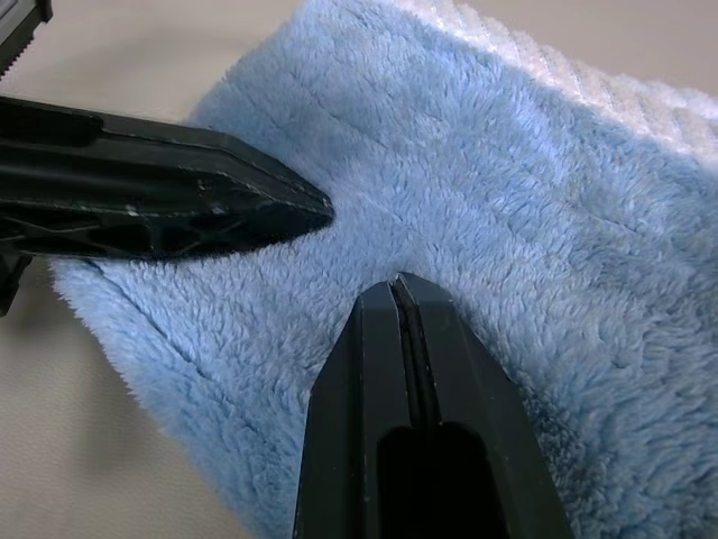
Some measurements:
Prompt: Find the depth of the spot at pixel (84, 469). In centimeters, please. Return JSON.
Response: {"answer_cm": 9.5}

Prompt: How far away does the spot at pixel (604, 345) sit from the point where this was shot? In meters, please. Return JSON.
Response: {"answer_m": 0.078}

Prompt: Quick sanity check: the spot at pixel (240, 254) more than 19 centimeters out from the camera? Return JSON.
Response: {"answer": false}

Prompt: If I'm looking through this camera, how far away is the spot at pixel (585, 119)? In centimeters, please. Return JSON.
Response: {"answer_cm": 10.2}

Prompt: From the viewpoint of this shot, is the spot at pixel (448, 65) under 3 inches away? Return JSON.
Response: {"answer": false}

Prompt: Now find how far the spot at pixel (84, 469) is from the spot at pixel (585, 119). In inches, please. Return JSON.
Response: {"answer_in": 5.4}

